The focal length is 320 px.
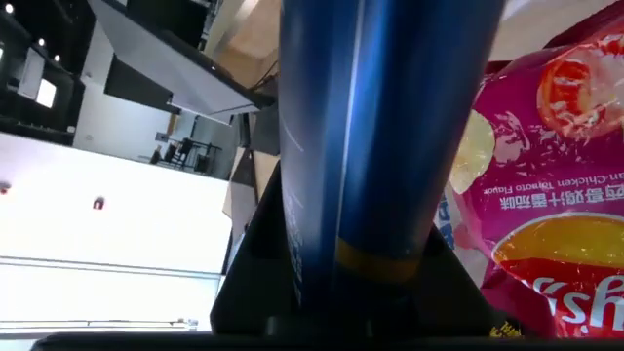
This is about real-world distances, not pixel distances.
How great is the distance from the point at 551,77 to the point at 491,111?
2.7 cm

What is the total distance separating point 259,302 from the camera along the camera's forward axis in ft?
0.223

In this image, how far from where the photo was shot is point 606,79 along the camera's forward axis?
0.421ft

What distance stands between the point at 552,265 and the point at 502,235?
0.073 feet

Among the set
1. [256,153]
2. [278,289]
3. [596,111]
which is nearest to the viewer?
[278,289]

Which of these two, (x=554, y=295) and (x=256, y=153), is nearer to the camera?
(x=554, y=295)

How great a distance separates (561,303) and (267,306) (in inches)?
5.64

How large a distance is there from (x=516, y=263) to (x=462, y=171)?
0.052 m

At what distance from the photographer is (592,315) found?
133 mm

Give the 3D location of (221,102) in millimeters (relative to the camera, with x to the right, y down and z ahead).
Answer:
(-185, -150, 648)

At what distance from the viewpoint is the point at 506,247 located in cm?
15.1

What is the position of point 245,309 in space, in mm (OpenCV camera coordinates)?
(-14, 28, 67)

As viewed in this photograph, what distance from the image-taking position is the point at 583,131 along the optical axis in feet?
0.432

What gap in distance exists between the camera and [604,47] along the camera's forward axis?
0.132 m

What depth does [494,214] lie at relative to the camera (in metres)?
0.156

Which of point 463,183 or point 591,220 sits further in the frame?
point 463,183

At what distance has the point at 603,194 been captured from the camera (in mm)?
128

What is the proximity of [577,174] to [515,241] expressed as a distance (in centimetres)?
3.9

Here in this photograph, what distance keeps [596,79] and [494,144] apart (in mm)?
45

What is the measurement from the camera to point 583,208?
132 mm

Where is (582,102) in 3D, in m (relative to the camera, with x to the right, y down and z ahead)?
(0.113, -0.031, 0.132)

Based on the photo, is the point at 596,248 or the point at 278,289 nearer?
the point at 278,289

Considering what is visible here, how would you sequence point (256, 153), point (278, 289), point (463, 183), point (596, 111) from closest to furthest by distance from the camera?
1. point (278, 289)
2. point (596, 111)
3. point (463, 183)
4. point (256, 153)
